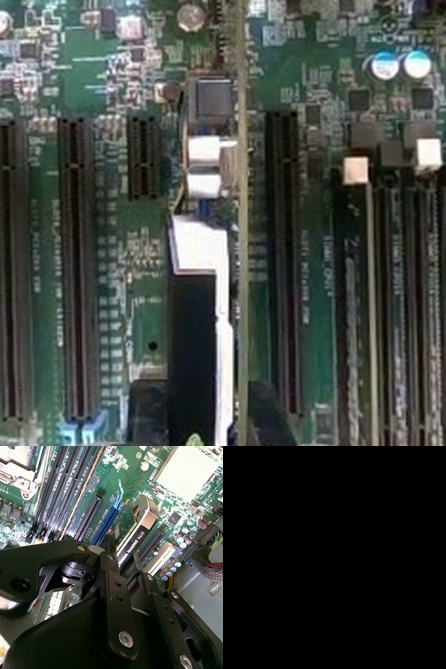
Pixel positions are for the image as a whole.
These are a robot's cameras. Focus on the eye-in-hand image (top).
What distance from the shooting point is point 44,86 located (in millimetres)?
220

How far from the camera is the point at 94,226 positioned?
0.220 meters

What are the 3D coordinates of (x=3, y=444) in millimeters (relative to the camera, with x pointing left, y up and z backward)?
(67, -67, -228)

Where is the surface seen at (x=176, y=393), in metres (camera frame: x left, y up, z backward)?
(0.009, -0.030, -0.136)

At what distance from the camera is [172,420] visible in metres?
0.136

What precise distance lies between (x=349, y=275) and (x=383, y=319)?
1.6cm

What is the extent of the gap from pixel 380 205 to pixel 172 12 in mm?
83

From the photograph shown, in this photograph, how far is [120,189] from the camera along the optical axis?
22.3 centimetres

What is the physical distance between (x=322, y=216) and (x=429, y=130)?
0.129 feet

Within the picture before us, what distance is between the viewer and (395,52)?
0.736 feet

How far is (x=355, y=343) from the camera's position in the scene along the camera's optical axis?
0.754 ft

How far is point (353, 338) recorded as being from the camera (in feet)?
0.753

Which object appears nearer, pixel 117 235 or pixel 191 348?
pixel 191 348

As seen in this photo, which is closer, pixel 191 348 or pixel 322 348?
pixel 191 348

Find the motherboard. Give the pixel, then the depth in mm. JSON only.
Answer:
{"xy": [94, 52], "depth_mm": 220}

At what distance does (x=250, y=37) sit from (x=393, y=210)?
0.066 m

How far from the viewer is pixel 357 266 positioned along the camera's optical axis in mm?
228
